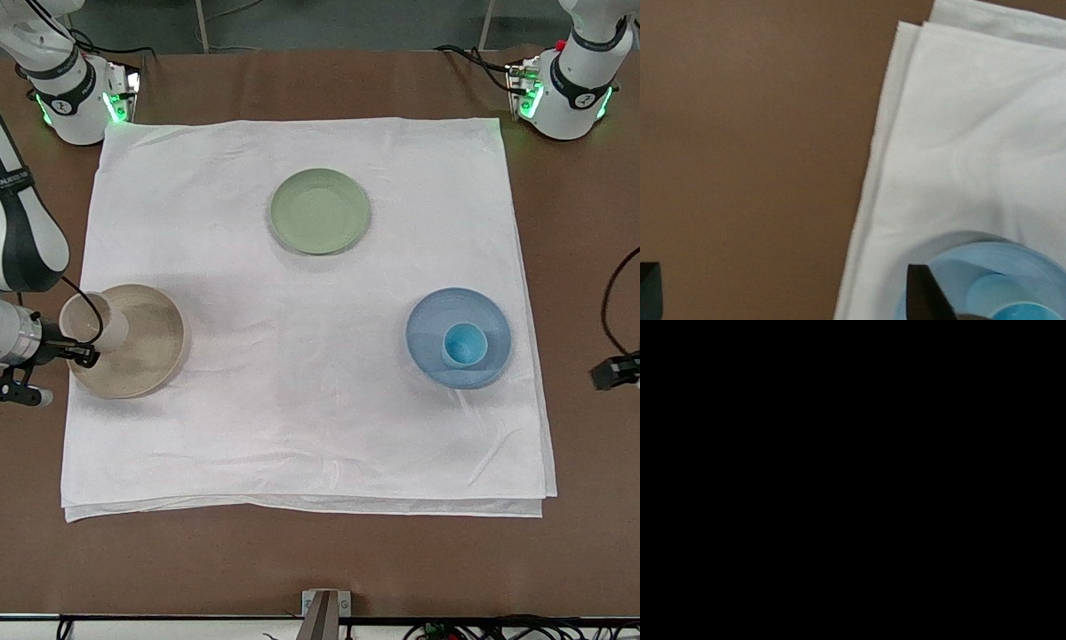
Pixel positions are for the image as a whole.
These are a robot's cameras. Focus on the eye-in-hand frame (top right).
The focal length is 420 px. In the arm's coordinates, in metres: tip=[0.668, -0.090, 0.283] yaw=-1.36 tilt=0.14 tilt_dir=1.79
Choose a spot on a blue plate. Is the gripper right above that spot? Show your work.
Blue plate: pixel (1060, 269)
Spot straight below the gripper: (836, 165)
Gap right in the picture ≈ 0.224 m
Gap up in the picture ≈ -0.103 m
Picture right, in the arm's axes = (cos(yaw), sin(yaw)) = (cos(-1.36), sin(-1.36)) = (0.209, -0.978)
Picture up, in the arm's axes = (-sin(yaw), cos(yaw)) = (0.978, 0.209)
Move = gap right · picture right + gap up · picture up = 0.224 · (0.209, -0.978) + (-0.103) · (0.978, 0.209) = (-0.054, -0.241) m
Target = tip + move = (0.668, -0.090) + (-0.054, -0.241) = (0.614, -0.331) m
Distance to move = √((-0.054)² + (-0.241)²) = 0.247 m
Lined up (within 0.02 m)? 0.247 ≥ 0.02, so no
